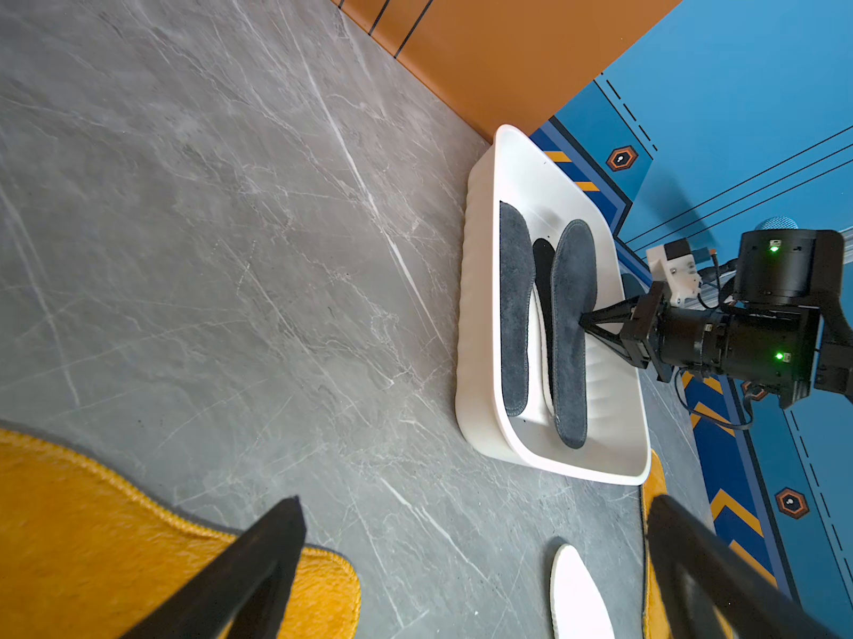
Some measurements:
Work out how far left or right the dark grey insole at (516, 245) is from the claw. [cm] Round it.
Right 5 cm.
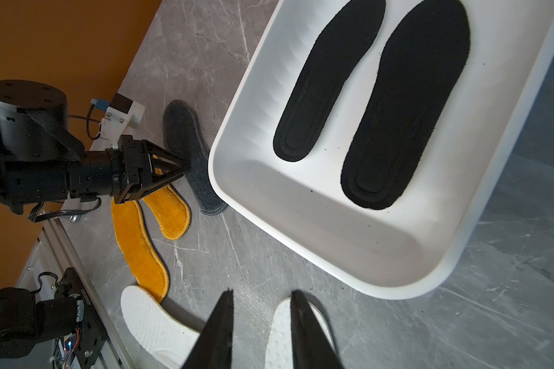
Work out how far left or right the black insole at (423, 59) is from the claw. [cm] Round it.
Right 17 cm.
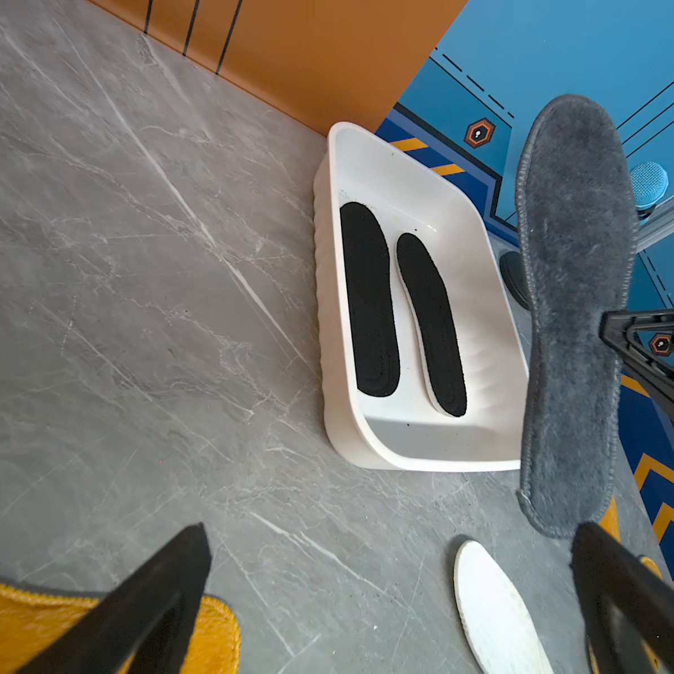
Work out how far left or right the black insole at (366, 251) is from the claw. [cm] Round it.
Left 3 cm.
